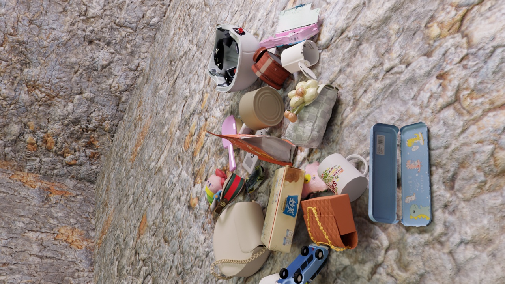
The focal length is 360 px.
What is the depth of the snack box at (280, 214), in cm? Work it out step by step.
Edge pixels: (290, 166), (274, 251)
Physical size ≈ 22.5 cm
Apparent size = √((290 − 274)² + (251 − 166)²) = 86 px
Depth = focal length × physical size / apparent size = 360 × 22.5 / 86 = 94.2 cm
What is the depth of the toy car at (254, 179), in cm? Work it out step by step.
Edge pixels: (263, 168), (246, 191)
Physical size ≈ 9.3 cm
Apparent size = √((263 − 246)² + (191 − 168)²) = 29 px
Depth = focal length × physical size / apparent size = 360 × 9.3 / 29 = 115.4 cm
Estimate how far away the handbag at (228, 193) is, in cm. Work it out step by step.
Edge pixels: (238, 175), (218, 214)
Physical size ≈ 14.4 cm
Apparent size = √((238 − 218)² + (214 − 175)²) = 44 px
Depth = focal length × physical size / apparent size = 360 × 14.4 / 44 = 117.8 cm
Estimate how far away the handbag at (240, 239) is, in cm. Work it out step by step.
Edge pixels: (240, 202), (240, 277)
Physical size ≈ 22.8 cm
Apparent size = 277 − 202 = 75 px
Depth = focal length × physical size / apparent size = 360 × 22.8 / 75 = 109.4 cm
